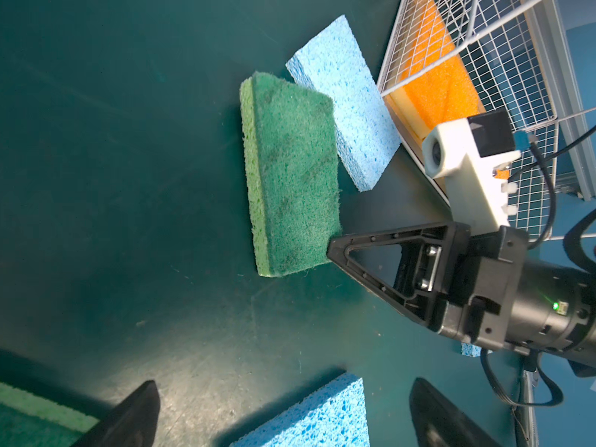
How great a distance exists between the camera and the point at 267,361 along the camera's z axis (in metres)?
0.17

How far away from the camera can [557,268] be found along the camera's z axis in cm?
16.4

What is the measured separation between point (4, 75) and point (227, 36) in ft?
0.38

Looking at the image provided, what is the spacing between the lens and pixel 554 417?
0.54 meters

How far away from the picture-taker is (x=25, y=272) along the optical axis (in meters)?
0.10

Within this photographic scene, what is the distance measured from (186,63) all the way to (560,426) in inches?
34.42

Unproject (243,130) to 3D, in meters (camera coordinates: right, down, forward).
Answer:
(-0.035, -0.054, 0.160)

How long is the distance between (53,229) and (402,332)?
0.29 metres

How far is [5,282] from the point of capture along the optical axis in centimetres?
9.7

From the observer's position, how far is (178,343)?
13.4 centimetres

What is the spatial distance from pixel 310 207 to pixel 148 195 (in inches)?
3.84

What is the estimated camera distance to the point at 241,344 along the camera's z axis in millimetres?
156

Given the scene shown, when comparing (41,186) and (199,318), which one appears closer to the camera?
(41,186)

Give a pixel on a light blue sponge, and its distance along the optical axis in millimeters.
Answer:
(345,104), 211 millimeters

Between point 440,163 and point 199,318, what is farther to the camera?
point 440,163

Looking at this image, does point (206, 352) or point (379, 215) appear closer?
point (206, 352)

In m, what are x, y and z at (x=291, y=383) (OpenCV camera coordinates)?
(-0.005, 0.110, 0.178)

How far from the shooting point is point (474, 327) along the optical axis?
0.15m
